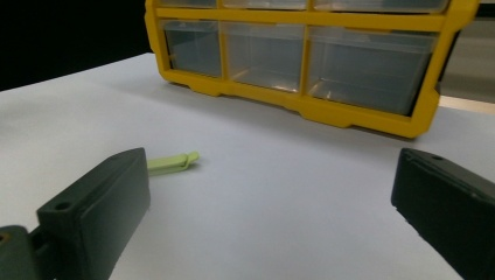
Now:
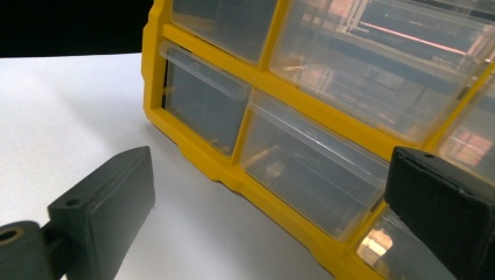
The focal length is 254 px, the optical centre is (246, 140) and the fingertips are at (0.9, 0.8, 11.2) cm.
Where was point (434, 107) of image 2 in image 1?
out of view
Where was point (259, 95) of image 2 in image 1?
[224, 22]
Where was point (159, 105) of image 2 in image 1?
[169, 68]
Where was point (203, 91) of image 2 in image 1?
[193, 43]
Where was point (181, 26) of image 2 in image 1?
[167, 5]
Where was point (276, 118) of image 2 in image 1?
[243, 34]
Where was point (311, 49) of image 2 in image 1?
out of view
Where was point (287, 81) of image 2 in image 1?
[239, 7]
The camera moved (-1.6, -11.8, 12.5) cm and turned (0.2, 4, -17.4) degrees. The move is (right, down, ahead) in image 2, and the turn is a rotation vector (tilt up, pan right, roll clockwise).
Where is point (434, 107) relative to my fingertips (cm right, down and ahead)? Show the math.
Same point in image 1: out of view, so can't triangulate
Depth ≈ 13.7 cm
Right of the camera ≈ 10.3 cm
Down from the camera ≈ -1.8 cm
Offset = (right, down, depth) - fingertips = (10.3, -1.8, 13.7) - (0.9, 0.8, 11.2) = (9.4, -2.6, 2.5) cm
Between the fingers? no
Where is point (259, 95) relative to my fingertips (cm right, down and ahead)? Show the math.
Same point in image 1: (224, 22)
Lens distortion: small
Without the rotation = (224, 22) rotated by (-0.2, -4, 17.4) degrees = (243, 19)
Parallax in y = 19 - 95 = -76 px
Pixels from centre = 19 - 140 = -121 px
Depth = (focal length × move down - pixels from centre × move ahead) / parallax = (254 × (-11.8) - (-121) × 12.5) / (-76) = (-2997.2 - (-1512.5)) / (-76) = -1484.7 / (-76) = 19.5 cm
Right of the camera = (x - centre x) × depth / focal length = (259 - 246) × 19.5 / 254 = 1.0 cm
Down from the camera = (y - centre y) × depth / focal length = (95 - 140) × 19.5 / 254 = -3.5 cm
Offset = (right, down, depth) - fingertips = (1.0, -3.5, 19.5) - (0.9, 0.8, 11.2) = (0.1, -4.3, 8.3) cm
Between the fingers? no
